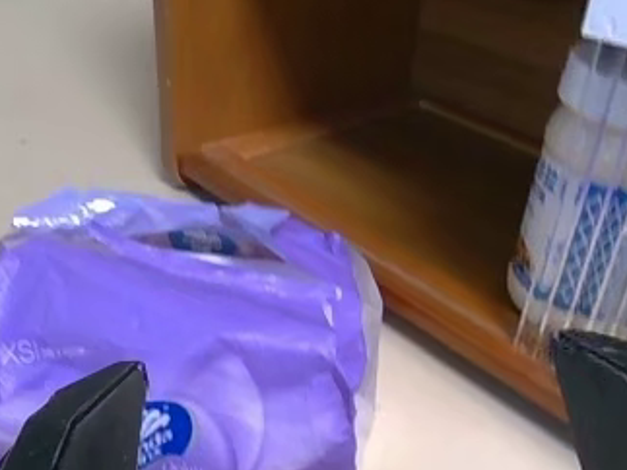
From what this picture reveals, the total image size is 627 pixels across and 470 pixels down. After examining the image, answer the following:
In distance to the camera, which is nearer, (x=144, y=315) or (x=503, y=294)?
(x=144, y=315)

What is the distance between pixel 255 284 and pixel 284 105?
20.0 cm

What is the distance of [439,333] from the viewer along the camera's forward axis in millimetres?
268

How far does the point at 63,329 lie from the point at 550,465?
163mm

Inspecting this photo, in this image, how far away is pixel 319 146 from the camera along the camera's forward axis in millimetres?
388

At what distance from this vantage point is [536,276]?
0.243 m

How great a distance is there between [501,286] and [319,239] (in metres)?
0.085

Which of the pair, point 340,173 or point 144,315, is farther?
point 340,173

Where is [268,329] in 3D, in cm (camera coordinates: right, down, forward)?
(-1.1, 2.3, 18.8)

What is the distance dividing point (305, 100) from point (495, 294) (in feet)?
0.540

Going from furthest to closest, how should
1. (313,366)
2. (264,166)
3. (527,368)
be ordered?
(264,166) > (527,368) > (313,366)

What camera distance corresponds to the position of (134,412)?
10.4cm

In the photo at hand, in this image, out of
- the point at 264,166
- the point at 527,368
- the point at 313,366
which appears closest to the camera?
the point at 313,366

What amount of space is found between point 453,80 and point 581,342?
1.110ft

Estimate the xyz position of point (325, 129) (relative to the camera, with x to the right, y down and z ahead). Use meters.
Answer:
(0.006, -0.054, 0.406)

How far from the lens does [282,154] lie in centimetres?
37.3

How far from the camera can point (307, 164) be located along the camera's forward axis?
1.202ft

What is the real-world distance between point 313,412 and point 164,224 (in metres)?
0.079

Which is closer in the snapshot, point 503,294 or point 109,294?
point 109,294

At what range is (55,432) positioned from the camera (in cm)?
8.2

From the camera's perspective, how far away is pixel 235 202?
331 millimetres

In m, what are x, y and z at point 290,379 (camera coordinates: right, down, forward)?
(-0.006, 0.035, 0.183)

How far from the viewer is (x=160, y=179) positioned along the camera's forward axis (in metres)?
0.415
